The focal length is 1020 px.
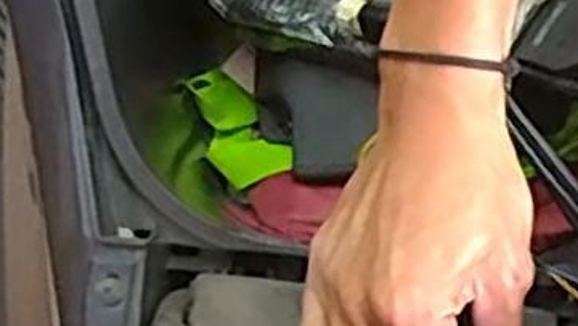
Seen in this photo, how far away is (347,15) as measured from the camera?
48.3cm

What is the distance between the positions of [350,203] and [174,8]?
0.820ft

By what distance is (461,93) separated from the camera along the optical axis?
1.235 ft

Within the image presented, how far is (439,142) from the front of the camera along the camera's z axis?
376 millimetres

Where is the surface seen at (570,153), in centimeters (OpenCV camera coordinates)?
(14.2, -0.5, 51.1)

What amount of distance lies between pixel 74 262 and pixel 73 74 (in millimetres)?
80

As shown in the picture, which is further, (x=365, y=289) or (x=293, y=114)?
(x=293, y=114)

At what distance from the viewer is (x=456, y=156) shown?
374mm

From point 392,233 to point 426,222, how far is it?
1.3 centimetres

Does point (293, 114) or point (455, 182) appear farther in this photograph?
point (293, 114)

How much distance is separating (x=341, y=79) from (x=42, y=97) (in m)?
0.16

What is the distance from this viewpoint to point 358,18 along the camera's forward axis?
1.553 ft

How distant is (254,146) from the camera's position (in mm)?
581

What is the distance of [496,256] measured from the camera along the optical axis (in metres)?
0.38

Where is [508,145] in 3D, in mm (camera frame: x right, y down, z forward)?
(84, -7, 388)

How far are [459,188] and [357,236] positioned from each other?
0.04m

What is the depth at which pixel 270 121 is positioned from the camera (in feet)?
1.88

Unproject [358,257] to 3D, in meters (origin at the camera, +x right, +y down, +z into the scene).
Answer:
(0.026, 0.036, 0.385)

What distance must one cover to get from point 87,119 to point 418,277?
0.16 metres

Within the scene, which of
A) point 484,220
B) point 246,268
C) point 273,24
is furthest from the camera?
point 273,24

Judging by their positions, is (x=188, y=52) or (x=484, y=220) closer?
(x=484, y=220)

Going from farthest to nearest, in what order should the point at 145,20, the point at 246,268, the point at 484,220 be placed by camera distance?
1. the point at 145,20
2. the point at 246,268
3. the point at 484,220

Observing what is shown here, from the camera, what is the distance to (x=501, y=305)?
1.277ft
